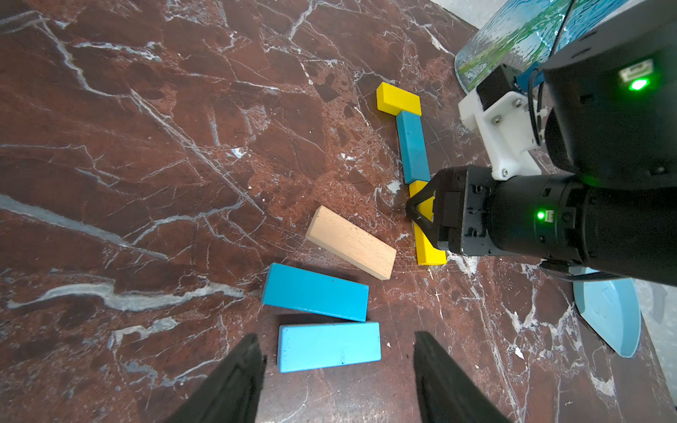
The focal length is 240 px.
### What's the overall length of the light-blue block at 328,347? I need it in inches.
Lengthwise, the light-blue block at 328,347 comes in at around 3.5 in.

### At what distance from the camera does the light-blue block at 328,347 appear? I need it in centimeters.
The light-blue block at 328,347 is at a depth of 18.9 cm.

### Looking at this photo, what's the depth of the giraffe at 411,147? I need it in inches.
The distance from the camera to the giraffe at 411,147 is 11.5 in.

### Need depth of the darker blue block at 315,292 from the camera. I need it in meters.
Along the camera's viewing axis, the darker blue block at 315,292 is 0.196 m out.

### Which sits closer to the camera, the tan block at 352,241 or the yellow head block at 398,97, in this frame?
Of the two, the tan block at 352,241 and the yellow head block at 398,97, the one nearest the camera is the tan block.

